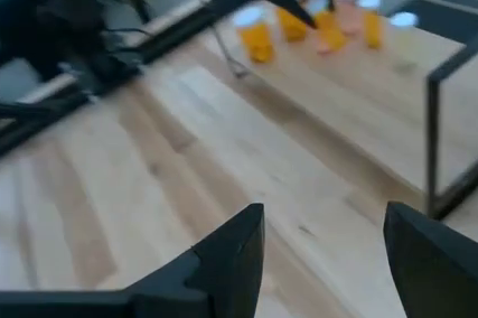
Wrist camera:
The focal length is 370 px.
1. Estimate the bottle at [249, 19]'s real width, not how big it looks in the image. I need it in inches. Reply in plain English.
A gripper closing on the bottle at [249, 19] needs an opening of about 1.6 inches.
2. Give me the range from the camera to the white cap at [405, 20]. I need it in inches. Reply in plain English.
The camera is separated from the white cap at [405, 20] by 15.9 inches.
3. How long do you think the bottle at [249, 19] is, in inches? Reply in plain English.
End to end, the bottle at [249, 19] spans about 3.0 inches.
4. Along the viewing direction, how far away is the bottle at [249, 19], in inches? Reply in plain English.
In camera coordinates, the bottle at [249, 19] has a depth of 19.6 inches.
